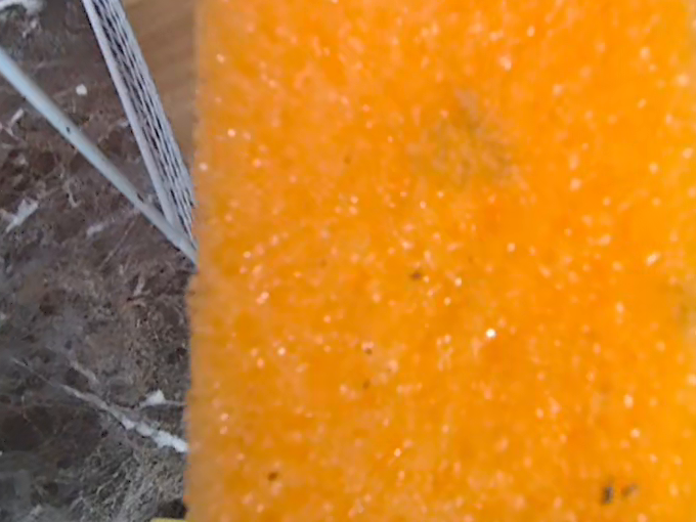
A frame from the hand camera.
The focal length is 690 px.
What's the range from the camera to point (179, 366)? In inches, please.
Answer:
14.1 inches.
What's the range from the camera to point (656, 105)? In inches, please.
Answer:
3.1 inches.
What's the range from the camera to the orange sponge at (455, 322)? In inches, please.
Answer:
3.2 inches.
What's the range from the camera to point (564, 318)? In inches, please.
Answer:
3.1 inches.
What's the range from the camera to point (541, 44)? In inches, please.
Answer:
3.3 inches.
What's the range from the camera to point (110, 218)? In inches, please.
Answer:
15.4 inches.
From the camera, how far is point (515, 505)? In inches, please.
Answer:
3.0 inches.
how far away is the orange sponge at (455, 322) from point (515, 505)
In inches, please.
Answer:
0.8 inches.
